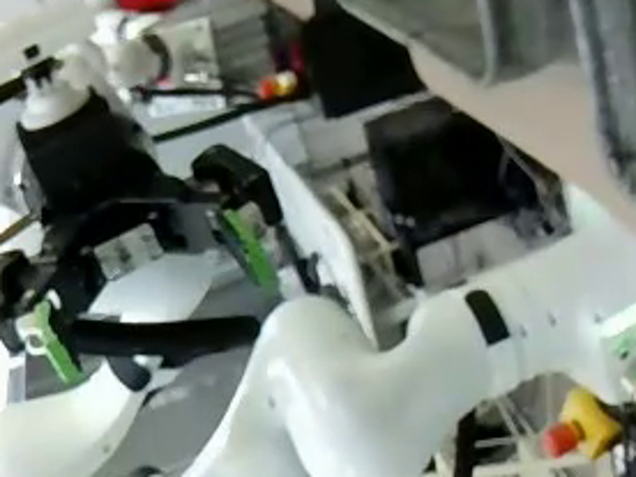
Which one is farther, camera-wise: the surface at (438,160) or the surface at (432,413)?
The surface at (438,160)
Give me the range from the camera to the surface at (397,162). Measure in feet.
8.7 feet
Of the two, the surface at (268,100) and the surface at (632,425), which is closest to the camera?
The surface at (632,425)
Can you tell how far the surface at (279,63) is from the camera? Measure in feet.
6.5 feet
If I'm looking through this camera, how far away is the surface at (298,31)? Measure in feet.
5.8 feet
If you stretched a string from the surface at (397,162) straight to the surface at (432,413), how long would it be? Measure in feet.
6.5 feet
